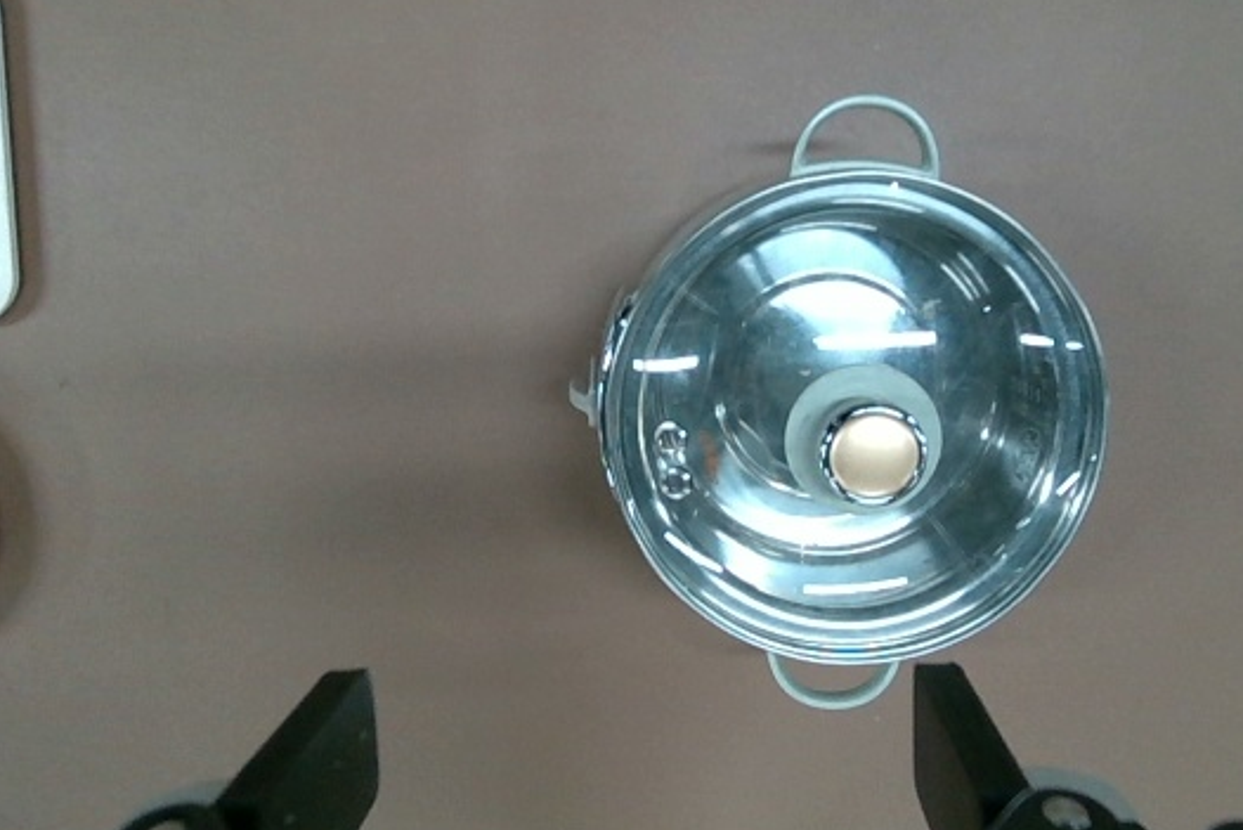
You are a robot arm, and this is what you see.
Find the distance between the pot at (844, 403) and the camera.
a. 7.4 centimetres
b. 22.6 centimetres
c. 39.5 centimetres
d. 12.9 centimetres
c.
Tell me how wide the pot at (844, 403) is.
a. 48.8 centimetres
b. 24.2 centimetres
b.
